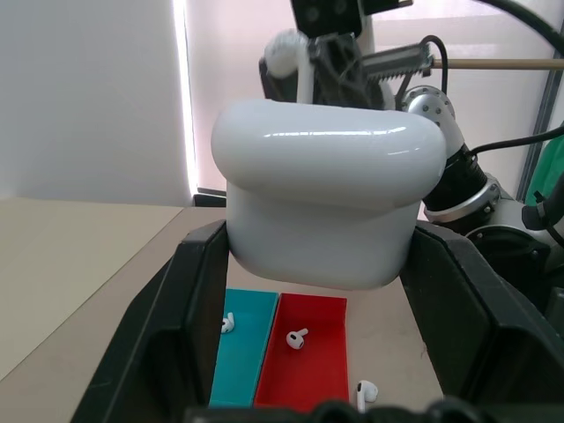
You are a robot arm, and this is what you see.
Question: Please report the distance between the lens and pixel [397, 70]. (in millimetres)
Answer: 172 millimetres.

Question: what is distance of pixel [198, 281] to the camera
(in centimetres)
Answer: 7.0 centimetres.

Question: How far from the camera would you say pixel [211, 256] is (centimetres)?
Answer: 8.3 centimetres.

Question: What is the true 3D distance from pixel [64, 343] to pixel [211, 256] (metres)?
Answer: 0.376 metres.

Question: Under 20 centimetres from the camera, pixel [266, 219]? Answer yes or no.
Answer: Yes.

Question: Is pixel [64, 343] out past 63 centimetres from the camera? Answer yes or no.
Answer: No.

